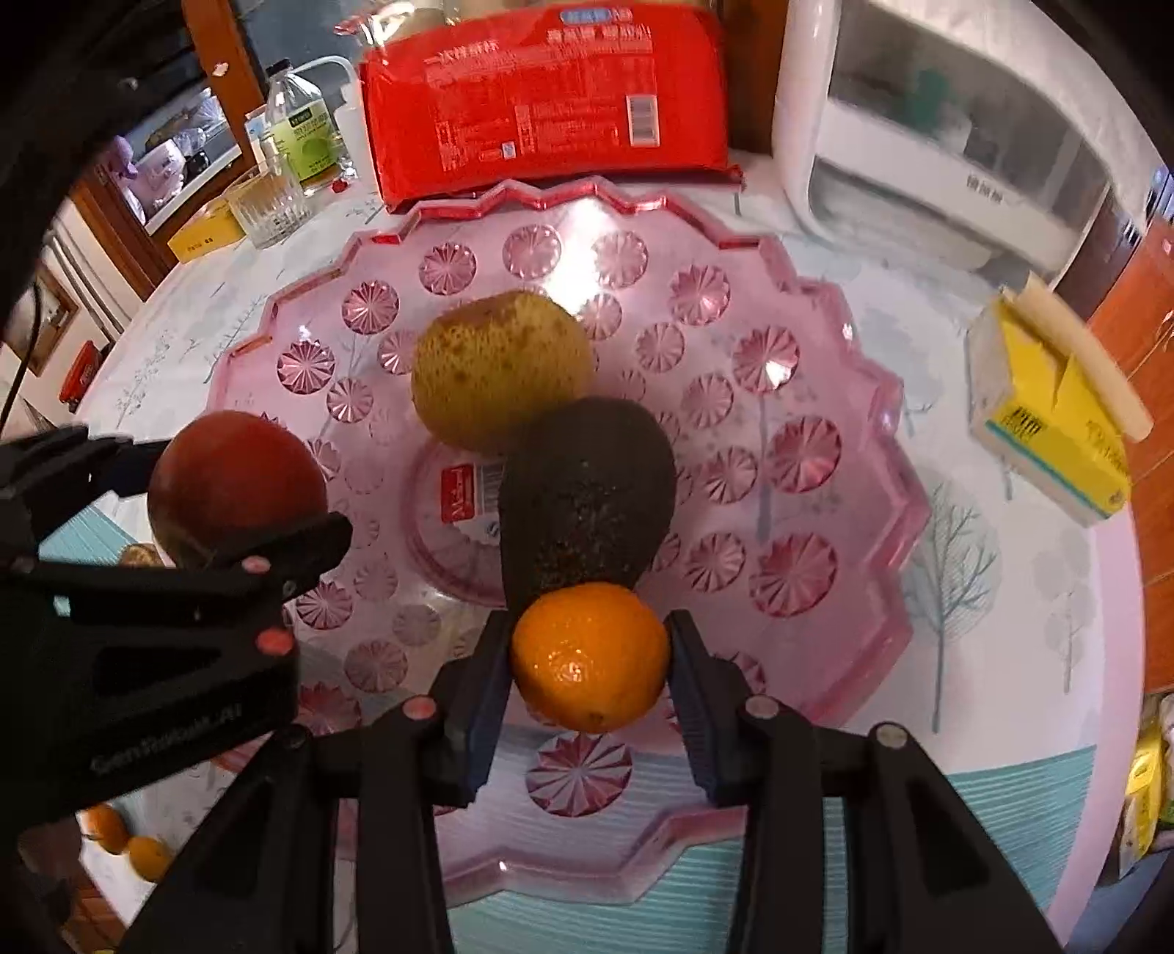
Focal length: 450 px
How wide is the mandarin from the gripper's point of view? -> I'd say 1.5 in.
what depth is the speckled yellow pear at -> Depth: 5.7 in.
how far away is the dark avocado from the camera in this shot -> Close to 4.9 in.
